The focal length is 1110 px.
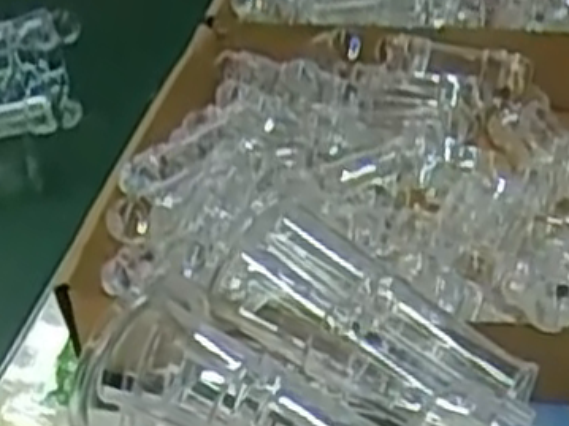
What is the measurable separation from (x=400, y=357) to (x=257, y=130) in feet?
0.683

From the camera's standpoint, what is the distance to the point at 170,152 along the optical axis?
0.584m

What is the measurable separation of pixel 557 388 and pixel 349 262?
0.121m

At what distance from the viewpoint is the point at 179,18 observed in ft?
4.045

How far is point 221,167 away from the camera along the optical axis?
573mm

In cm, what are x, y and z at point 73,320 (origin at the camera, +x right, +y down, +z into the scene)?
(-9.3, 4.8, 51.1)

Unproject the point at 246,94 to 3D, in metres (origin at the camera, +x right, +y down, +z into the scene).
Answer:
(-0.021, -0.066, 0.625)

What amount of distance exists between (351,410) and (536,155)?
0.840 ft

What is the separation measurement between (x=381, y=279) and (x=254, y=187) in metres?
0.141

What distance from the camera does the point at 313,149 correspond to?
59.9 cm

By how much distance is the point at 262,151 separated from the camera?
0.595m

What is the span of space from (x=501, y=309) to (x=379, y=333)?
0.205 ft

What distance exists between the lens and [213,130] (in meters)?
0.601

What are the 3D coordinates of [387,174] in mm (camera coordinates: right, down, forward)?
(56, -21, 600)

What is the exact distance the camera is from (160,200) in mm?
562

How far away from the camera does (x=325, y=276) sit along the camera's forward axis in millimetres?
441

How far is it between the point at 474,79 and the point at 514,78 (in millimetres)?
25

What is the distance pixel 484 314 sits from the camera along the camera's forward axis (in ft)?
1.518
